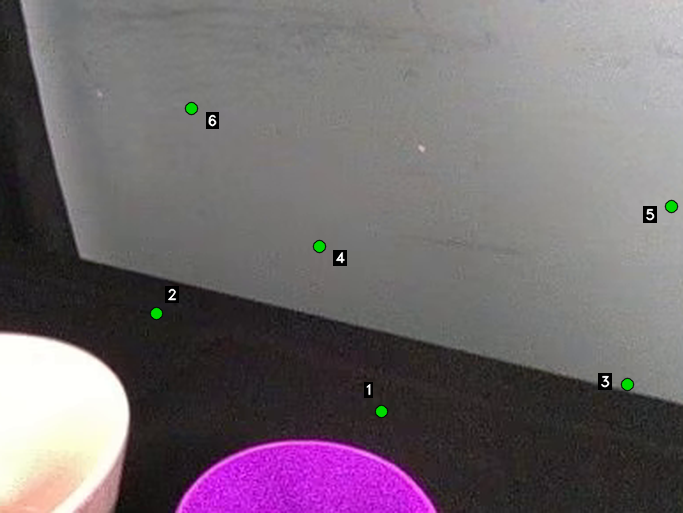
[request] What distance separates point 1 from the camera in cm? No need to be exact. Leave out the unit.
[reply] 35
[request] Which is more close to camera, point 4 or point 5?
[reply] point 5
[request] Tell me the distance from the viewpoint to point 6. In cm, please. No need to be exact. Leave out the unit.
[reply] 78
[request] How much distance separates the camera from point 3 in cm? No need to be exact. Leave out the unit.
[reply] 68
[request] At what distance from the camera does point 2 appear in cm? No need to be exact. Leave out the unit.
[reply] 43
